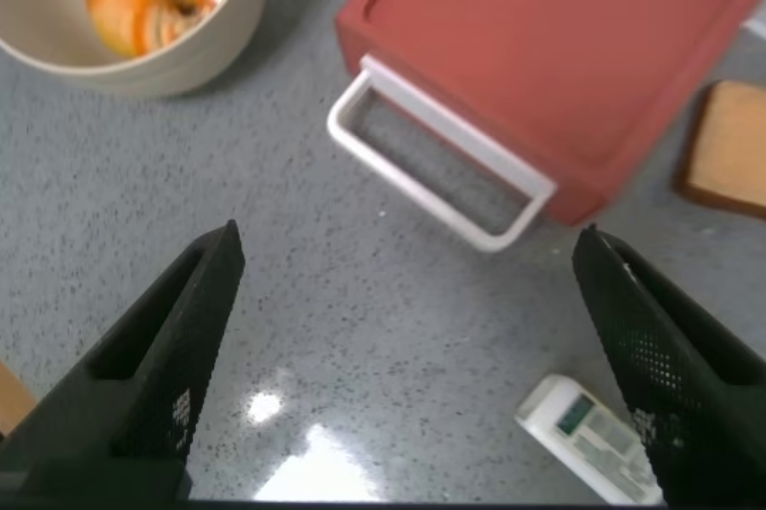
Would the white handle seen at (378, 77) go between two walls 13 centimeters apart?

yes

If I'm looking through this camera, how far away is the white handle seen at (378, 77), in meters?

In camera coordinates, the white handle seen at (378, 77) has a depth of 0.303 meters.

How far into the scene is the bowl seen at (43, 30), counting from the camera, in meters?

The distance between the lens and the bowl seen at (43, 30) is 0.321 meters.

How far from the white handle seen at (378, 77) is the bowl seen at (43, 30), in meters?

The straight-line distance between the bowl seen at (43, 30) and the white handle seen at (378, 77) is 0.240 meters.

